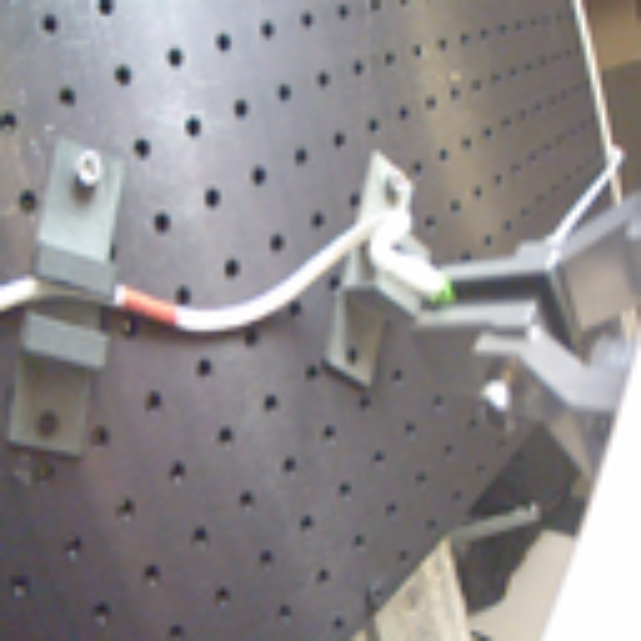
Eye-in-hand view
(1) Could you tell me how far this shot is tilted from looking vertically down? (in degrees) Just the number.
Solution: 35
